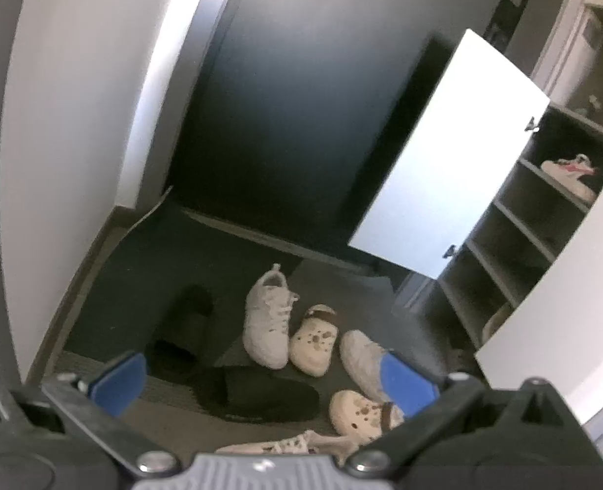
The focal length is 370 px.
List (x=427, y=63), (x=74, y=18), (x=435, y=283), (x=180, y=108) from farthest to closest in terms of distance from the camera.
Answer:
1. (x=435, y=283)
2. (x=427, y=63)
3. (x=180, y=108)
4. (x=74, y=18)

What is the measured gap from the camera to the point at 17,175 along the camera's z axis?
30.3cm

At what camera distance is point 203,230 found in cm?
114.0

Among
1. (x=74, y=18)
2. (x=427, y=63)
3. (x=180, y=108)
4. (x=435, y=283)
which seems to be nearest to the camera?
(x=74, y=18)

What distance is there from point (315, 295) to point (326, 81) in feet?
2.201

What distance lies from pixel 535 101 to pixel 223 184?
1.082 m

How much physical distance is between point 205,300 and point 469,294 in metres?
0.939

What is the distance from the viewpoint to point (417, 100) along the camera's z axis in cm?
112.8

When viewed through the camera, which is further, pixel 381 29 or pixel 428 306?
pixel 428 306

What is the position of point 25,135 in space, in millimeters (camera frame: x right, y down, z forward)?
(-288, -123, 293)

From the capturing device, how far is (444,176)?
1.048m

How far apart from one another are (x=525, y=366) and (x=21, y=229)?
3.547 feet

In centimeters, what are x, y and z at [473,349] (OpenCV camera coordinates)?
(62.1, 35.9, 116.7)

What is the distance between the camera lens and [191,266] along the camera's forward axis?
977 mm

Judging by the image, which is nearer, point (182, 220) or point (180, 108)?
point (180, 108)

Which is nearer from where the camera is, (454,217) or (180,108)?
(180,108)

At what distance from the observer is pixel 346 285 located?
4.173ft

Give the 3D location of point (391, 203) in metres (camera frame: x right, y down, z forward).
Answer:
(0.275, -0.128, 1.083)

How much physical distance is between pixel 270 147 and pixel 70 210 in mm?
717

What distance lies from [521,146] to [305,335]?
0.909 meters

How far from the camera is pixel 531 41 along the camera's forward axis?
93.7 centimetres

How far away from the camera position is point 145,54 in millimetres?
692

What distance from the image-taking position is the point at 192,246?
41.38 inches
